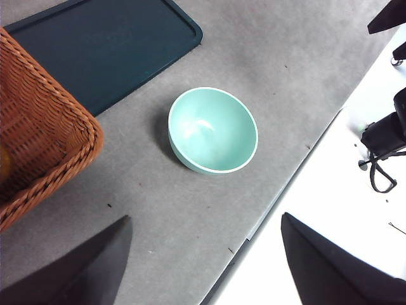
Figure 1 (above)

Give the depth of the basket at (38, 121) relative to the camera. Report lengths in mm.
334
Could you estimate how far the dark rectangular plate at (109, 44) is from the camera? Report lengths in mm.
418
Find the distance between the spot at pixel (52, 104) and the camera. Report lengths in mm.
309
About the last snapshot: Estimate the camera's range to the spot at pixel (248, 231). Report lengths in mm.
383
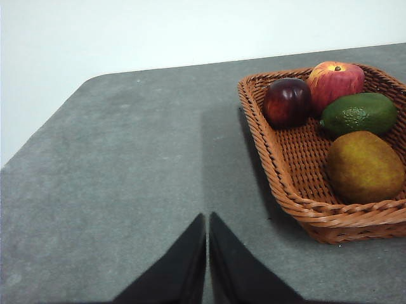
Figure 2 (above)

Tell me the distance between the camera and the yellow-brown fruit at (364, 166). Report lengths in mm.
241
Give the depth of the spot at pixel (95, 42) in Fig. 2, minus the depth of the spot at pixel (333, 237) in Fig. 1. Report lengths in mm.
244
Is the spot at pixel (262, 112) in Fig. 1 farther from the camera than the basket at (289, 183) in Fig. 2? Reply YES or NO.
YES
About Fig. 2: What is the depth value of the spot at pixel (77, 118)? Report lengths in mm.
510
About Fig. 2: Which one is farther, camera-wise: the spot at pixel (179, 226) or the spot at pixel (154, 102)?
spot at pixel (154, 102)
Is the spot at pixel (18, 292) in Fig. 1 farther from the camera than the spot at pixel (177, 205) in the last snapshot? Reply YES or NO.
NO
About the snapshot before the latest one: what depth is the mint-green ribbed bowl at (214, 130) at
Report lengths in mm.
420
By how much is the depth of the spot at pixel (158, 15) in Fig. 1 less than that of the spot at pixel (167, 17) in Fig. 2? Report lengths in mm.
170
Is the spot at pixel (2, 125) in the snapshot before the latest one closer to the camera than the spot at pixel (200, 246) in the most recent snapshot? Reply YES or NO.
NO
